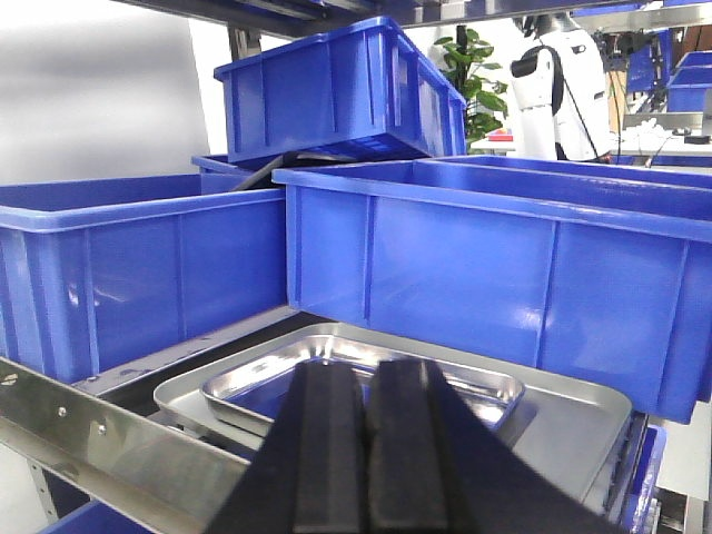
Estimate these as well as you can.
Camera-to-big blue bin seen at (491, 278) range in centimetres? approximately 53.5 cm
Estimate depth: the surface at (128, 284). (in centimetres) approximately 54.5 cm
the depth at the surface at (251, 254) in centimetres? approximately 67.0 cm
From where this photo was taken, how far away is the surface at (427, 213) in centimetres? approximately 55.1 cm
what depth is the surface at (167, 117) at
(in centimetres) approximately 107.4 cm
